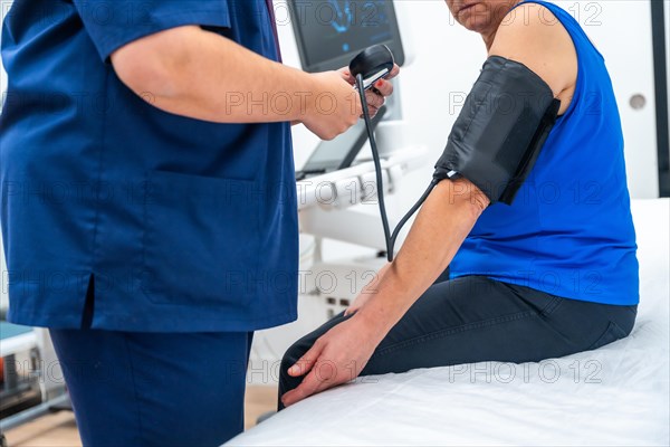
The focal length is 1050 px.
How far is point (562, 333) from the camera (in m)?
1.701
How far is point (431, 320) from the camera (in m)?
1.713
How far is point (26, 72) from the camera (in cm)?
136.0
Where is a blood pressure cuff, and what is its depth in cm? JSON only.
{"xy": [499, 130], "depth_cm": 160.4}
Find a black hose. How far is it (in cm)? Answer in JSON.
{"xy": [381, 183], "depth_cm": 161.0}
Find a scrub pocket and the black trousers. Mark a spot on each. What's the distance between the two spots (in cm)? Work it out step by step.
Scrub pocket: at (200, 240), depth ≈ 138.0 cm
Black trousers: at (482, 329), depth ≈ 168.8 cm
Offset across the image ≈ 43.9 cm
Depth offset = 168.8 - 138.0 = 30.8 cm
Distance = sqrt(offset across the image^2 + depth offset^2) = sqrt(43.9^2 + 30.8^2) = 53.6 cm
